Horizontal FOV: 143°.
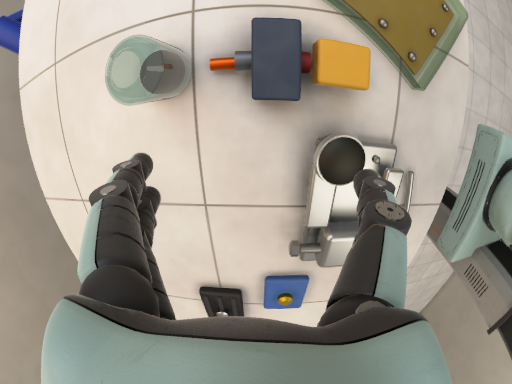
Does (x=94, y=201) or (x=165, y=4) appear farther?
(x=165, y=4)

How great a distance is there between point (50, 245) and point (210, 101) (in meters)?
1.93

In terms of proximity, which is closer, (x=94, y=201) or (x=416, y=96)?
(x=94, y=201)

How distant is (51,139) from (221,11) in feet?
1.28

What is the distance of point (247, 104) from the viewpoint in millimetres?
238

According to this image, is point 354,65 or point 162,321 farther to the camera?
point 354,65

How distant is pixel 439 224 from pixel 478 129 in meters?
0.35

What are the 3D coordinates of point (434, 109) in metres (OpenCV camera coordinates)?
(0.283, -0.131, 0.218)

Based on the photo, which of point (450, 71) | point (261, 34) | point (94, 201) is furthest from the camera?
point (450, 71)

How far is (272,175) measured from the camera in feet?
0.93

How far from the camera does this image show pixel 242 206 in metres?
0.31

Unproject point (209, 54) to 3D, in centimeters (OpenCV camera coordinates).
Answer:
(-5.7, -16.9, 20.7)

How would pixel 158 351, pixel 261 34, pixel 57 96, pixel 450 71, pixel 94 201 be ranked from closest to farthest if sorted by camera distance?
1. pixel 158 351
2. pixel 94 201
3. pixel 261 34
4. pixel 450 71
5. pixel 57 96

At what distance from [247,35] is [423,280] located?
271.5cm

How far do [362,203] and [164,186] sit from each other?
0.908ft

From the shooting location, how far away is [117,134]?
0.26 metres

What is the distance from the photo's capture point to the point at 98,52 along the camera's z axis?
19.1 cm

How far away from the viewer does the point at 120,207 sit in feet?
0.24

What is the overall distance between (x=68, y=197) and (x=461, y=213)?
87.7 centimetres

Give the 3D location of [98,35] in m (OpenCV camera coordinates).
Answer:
(-0.237, -0.235, 0.177)

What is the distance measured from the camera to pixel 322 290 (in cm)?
41.3

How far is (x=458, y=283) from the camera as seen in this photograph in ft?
4.92

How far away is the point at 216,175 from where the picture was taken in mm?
286
